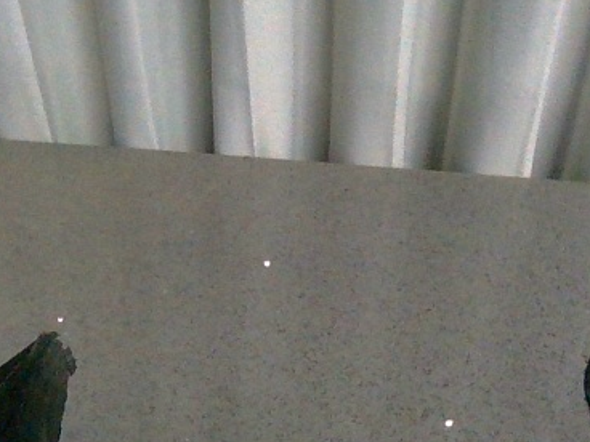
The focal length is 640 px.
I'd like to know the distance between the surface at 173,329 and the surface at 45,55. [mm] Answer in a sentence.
The segment joining the surface at 173,329 and the surface at 45,55 has a length of 392 millimetres.

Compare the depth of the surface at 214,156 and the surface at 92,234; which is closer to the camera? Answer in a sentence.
Looking at the surface at 214,156 and the surface at 92,234, the camera sits closer to the surface at 92,234.

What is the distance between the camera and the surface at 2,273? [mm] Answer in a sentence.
From the viewpoint of this photo, the surface at 2,273 is 524 millimetres away.

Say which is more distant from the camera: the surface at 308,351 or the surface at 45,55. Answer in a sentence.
Of the surface at 308,351 and the surface at 45,55, the one sitting further away is the surface at 45,55.

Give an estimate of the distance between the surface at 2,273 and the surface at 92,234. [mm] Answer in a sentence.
From the surface at 2,273 to the surface at 92,234 it is 88 millimetres.

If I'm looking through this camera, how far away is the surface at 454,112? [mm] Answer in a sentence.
From the viewpoint of this photo, the surface at 454,112 is 690 millimetres away.

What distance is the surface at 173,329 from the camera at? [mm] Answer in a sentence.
From the viewpoint of this photo, the surface at 173,329 is 468 millimetres away.

